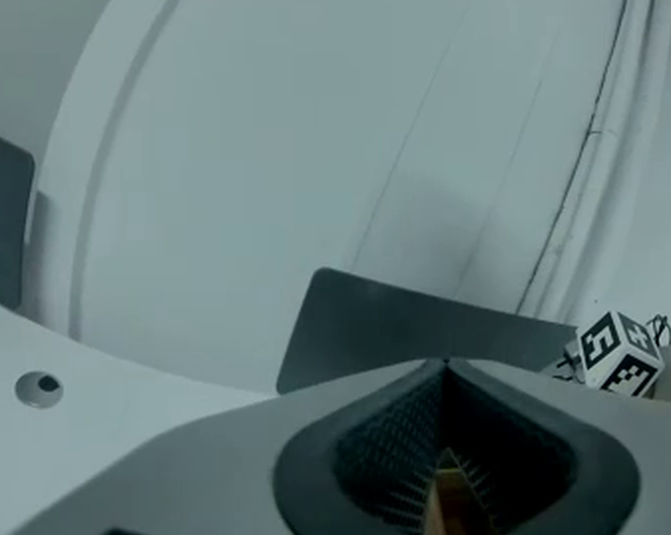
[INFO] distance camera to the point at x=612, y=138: 523 millimeters.
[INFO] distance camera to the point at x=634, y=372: 197 millimeters.
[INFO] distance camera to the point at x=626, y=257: 704 millimeters.
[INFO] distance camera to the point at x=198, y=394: 478 millimeters.
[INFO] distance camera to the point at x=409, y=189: 563 millimeters.
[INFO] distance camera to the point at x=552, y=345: 629 millimeters.
